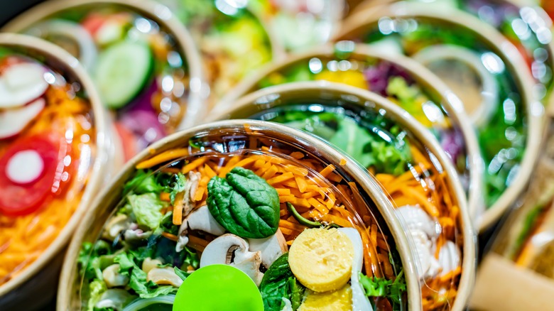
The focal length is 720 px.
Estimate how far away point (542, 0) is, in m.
0.509
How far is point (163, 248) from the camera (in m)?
0.318
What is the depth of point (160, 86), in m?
0.454
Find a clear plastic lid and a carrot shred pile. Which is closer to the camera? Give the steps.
Clear plastic lid: pixel (396, 90), depth: about 40.0 cm
Carrot shred pile: pixel (296, 192), depth: about 30.5 cm
Depths: 30.5 < 40.0
Closer to the camera: carrot shred pile
